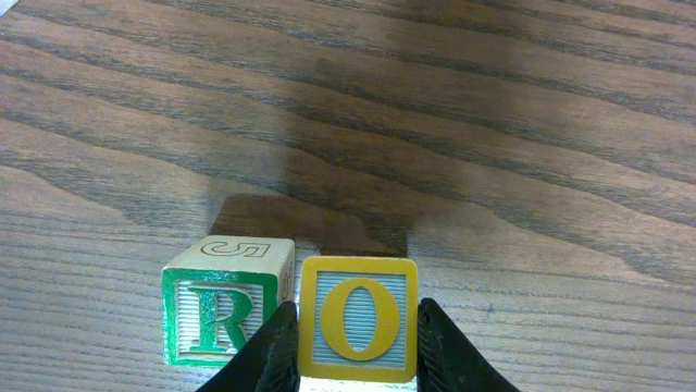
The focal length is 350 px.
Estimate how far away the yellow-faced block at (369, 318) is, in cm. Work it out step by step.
Physical span ~ 2.8 cm
Edges: (299, 317), (415, 320)
Apparent span = sqrt((415 - 299)**2 + (320 - 317)**2) = 116 px
Depth = focal length * physical span / apparent span = 350 * 2.8 / 116 = 8.4 cm
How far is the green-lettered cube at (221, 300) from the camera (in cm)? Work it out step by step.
Physical span ~ 3.0 cm
Edges: (164, 299), (280, 302)
Apparent span = sqrt((280 - 164)**2 + (302 - 299)**2) = 116 px
Depth = focal length * physical span / apparent span = 350 * 3.0 / 116 = 9.1 cm
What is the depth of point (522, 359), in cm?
12.8
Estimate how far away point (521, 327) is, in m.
0.125
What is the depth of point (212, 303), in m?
0.090
